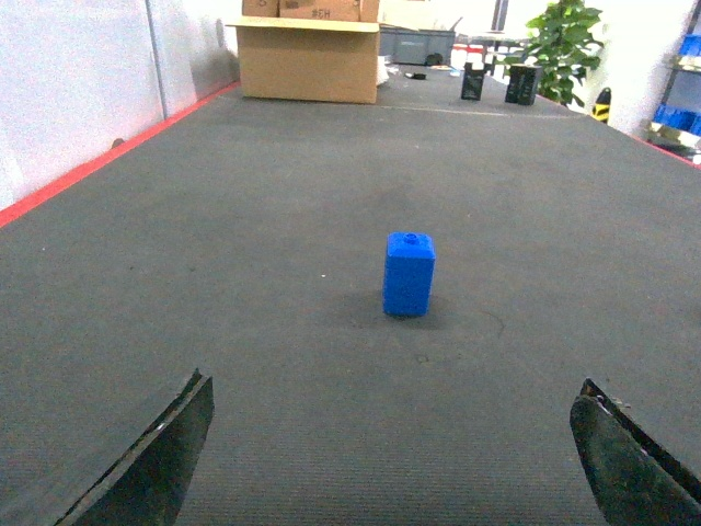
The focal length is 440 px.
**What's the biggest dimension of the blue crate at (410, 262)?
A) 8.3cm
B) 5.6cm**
A

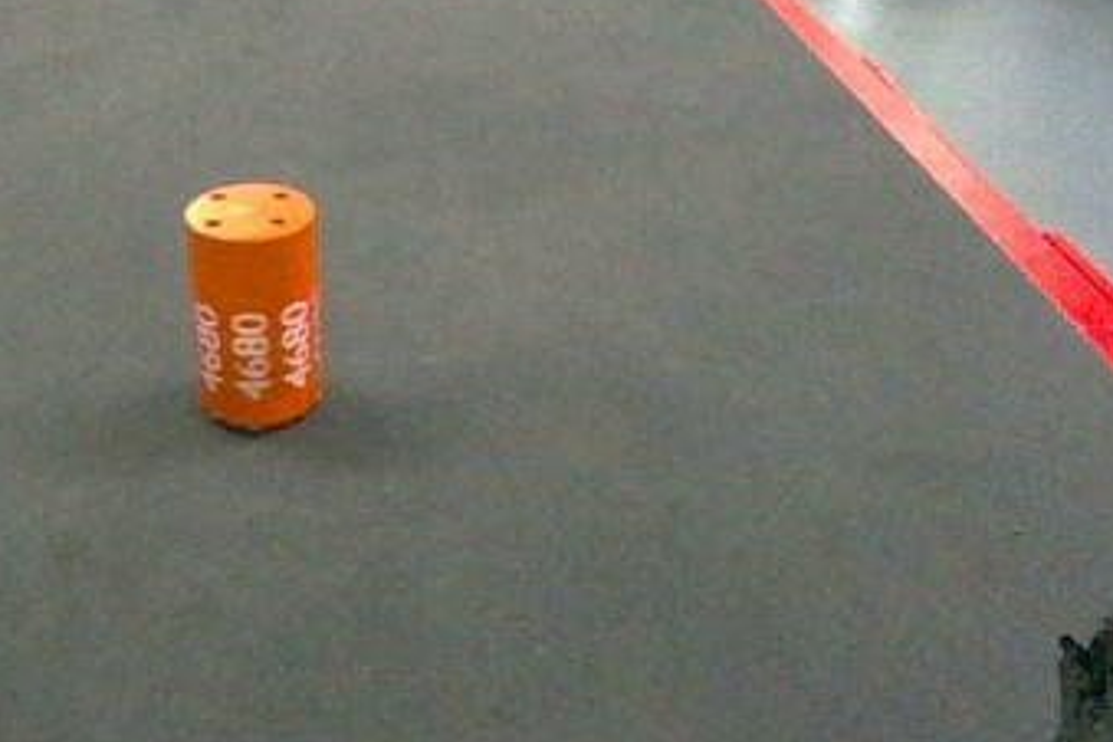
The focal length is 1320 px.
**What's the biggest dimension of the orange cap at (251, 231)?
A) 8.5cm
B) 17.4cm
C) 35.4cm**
A

